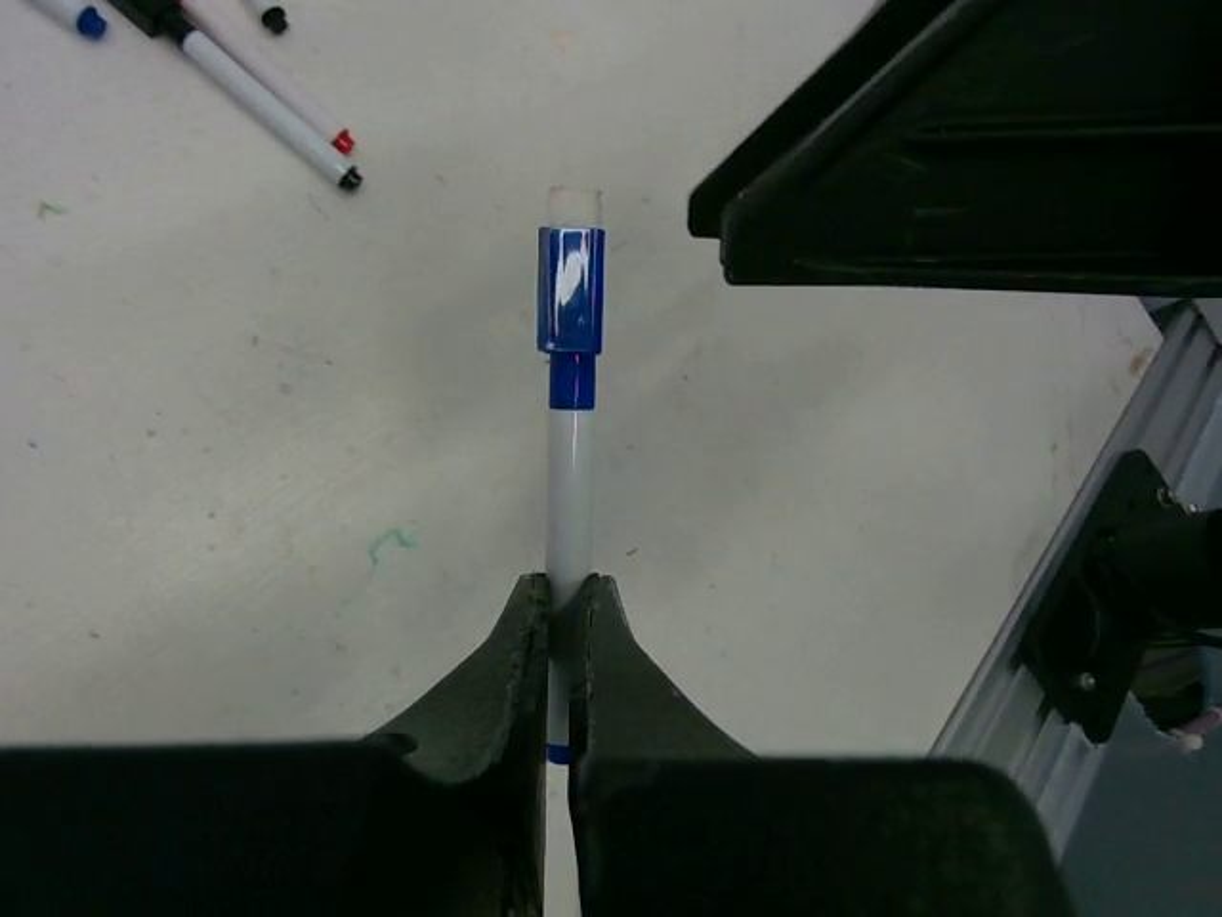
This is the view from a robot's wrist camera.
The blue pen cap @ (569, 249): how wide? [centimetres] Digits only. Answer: 1.2
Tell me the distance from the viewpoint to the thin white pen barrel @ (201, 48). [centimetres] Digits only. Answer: 25.6
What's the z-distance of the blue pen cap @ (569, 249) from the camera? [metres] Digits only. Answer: 0.133
